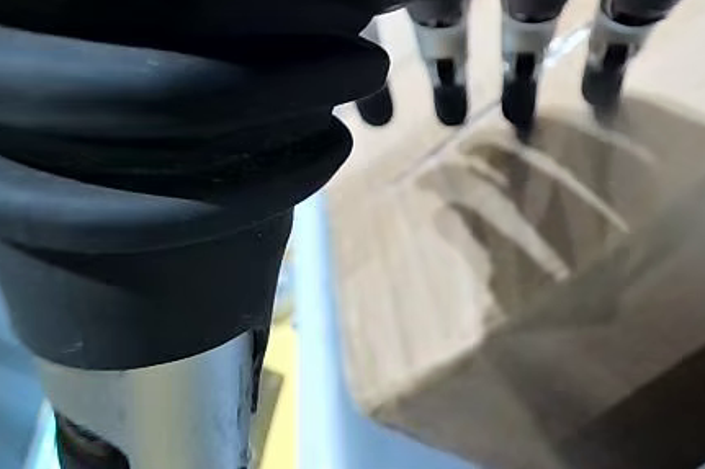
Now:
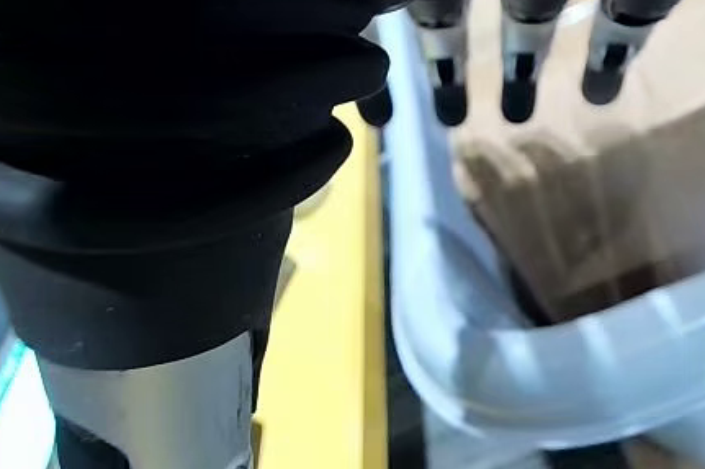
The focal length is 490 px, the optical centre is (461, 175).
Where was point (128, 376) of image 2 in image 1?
on the gripper
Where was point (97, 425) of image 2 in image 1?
on the gripper
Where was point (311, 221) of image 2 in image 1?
[294, 320]
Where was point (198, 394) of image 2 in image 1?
on the gripper
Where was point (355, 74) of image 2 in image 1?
on the gripper
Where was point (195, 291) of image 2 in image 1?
on the gripper
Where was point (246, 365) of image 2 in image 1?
on the gripper
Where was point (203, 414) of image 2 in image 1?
on the gripper
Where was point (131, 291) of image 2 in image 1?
on the gripper
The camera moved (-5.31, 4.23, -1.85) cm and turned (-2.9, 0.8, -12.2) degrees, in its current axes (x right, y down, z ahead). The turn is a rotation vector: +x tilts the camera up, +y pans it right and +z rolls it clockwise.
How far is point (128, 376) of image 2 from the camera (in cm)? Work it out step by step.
Match in image 1: it moves with the camera, so can't triangulate
Depth ≈ 6.4 cm
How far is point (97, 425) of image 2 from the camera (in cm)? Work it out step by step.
Match in image 1: it moves with the camera, so can't triangulate
Depth ≈ 6.7 cm
